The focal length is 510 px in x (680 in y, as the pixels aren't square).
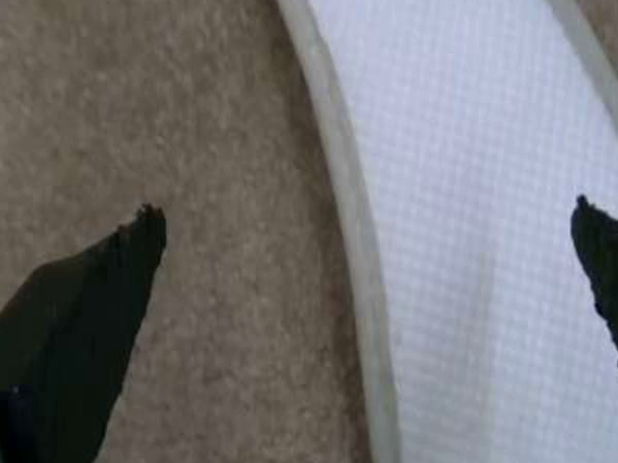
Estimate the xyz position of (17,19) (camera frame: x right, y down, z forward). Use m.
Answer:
(-0.087, -0.047, 0.153)

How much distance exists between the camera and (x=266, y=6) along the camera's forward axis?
18.5 cm

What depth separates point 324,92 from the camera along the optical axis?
0.163m

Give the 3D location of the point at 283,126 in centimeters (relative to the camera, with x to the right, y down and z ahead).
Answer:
(-0.9, -2.8, 17.8)

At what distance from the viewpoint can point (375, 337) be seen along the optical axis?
157 mm

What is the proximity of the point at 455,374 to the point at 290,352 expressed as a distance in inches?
2.07

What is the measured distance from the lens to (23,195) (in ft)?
0.476

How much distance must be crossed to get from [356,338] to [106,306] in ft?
0.326

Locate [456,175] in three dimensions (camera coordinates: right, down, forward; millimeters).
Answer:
(48, -14, 161)

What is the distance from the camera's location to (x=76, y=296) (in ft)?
0.272

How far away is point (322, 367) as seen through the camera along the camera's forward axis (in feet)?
0.549

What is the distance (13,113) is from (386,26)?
115 mm

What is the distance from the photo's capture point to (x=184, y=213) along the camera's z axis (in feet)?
0.526

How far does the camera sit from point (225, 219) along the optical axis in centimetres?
16.5

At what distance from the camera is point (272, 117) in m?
0.178

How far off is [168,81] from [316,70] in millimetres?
48

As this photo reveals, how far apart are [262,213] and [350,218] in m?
0.030

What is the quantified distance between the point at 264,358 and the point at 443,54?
0.095 meters
